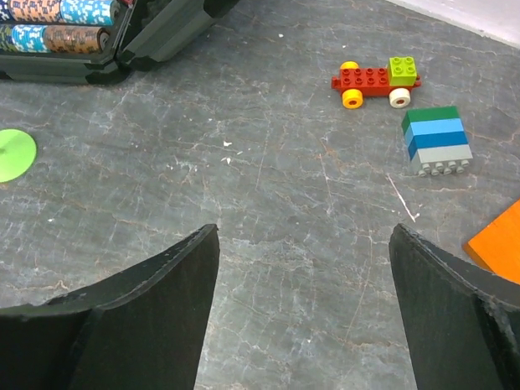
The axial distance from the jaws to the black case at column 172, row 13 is 30.9 centimetres.
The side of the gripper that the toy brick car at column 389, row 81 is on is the right.
